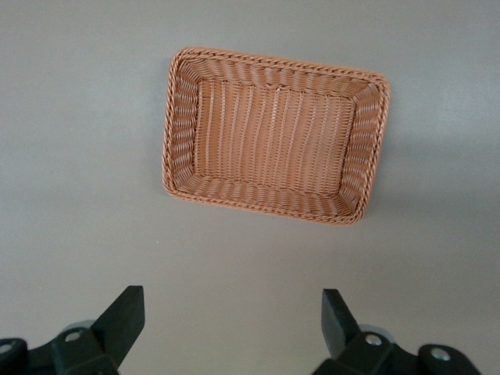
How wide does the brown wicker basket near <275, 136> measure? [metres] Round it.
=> 0.24
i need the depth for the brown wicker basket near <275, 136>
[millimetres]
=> 538
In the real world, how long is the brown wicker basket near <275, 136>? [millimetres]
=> 342
